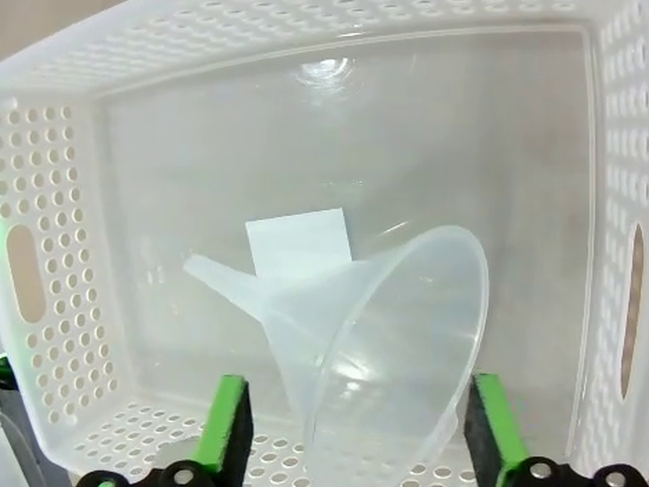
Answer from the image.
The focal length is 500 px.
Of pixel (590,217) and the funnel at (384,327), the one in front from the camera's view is pixel (590,217).
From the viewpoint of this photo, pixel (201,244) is 10.0 in away.
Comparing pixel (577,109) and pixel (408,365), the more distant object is pixel (408,365).
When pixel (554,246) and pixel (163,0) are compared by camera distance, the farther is pixel (554,246).
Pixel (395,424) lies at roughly 8.8 in from the camera.
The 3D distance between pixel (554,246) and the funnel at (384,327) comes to 3.2 in.
